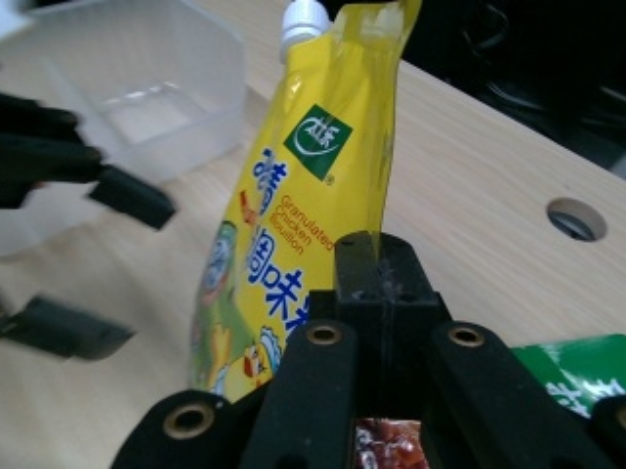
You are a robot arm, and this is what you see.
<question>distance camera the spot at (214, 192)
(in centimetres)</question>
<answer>Its depth is about 34.6 centimetres.</answer>
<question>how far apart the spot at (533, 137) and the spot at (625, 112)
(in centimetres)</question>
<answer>About 157.7 centimetres apart.</answer>
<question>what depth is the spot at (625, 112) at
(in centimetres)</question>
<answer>Maybe 159.0 centimetres.</answer>
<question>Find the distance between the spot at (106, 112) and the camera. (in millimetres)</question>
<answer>Roughly 401 millimetres from the viewpoint.</answer>
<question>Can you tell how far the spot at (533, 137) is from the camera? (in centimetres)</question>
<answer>It's 41.5 centimetres away.</answer>
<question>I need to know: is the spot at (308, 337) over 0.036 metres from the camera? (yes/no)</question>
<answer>yes</answer>
